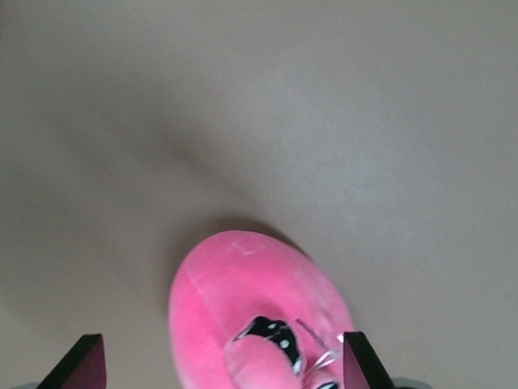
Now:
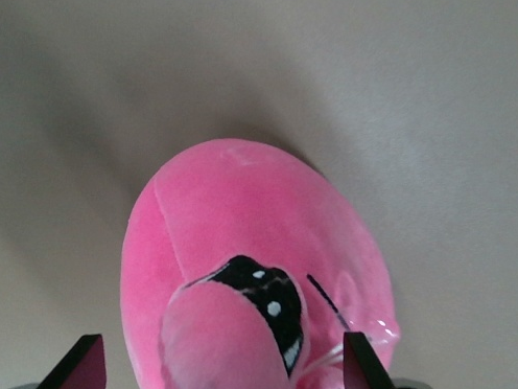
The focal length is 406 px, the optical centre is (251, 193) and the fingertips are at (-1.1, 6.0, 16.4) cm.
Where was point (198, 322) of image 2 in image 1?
[248, 358]
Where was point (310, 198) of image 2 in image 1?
[291, 269]
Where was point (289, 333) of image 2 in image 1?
[294, 355]
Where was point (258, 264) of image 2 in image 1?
[270, 319]
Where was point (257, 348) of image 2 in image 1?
[280, 366]
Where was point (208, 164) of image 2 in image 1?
[223, 257]
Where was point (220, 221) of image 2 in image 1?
[240, 294]
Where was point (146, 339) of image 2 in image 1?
[205, 375]
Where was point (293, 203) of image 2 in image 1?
[282, 275]
